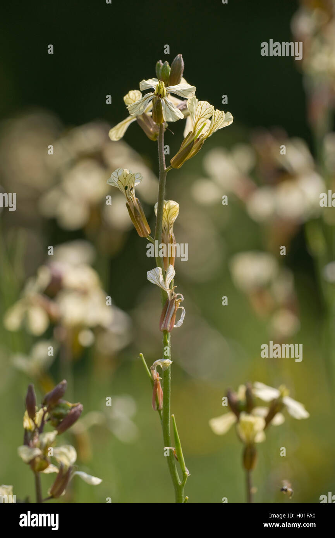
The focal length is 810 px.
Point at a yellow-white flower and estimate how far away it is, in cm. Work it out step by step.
Pixel: (132, 201)
Edge pixels: (119, 168), (146, 237)
Size in the image = √((146 − 119)² + (237 − 168)²) = 74 px
Actual size ≈ 2.1 cm
Depth = focal length × actual size ÷ size in the image = 810 × 2.1 ÷ 74 = 23.0 cm
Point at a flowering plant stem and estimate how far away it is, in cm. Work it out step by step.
Pixel: (165, 349)
Edge pixels: (160, 125), (179, 502)
Size in the image = √((179 − 160)² + (502 − 125)²) = 377 px
Actual size ≈ 10.1 cm
Depth = focal length × actual size ÷ size in the image = 810 × 10.1 ÷ 377 = 21.7 cm
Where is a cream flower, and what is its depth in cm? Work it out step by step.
Pixel: (162, 98)
Edge pixels: (128, 105), (194, 94)
Size in the image = √((194 − 128)² + (105 − 94)²) = 67 px
Actual size ≈ 1.8 cm
Depth = focal length × actual size ÷ size in the image = 810 × 1.8 ÷ 67 = 21.8 cm
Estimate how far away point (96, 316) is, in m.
0.319
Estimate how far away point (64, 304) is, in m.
0.317
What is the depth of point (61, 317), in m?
0.314
